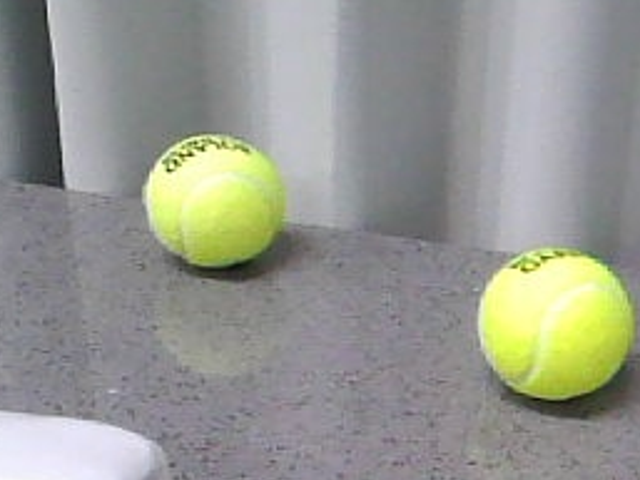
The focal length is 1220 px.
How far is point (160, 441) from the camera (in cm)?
49.8
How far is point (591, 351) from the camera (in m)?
0.52
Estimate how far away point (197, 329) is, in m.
0.58
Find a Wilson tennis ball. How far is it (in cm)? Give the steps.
Position in the image: (215, 192)
Edge pixels: (156, 161), (272, 239)
Span in the image = sqrt((272 - 156)^2 + (239 - 161)^2) = 140 px
Physical span: about 6.7 cm
Distance = focal length * physical span / span in the image = 1220 * 6.7 / 140 = 58.4 cm
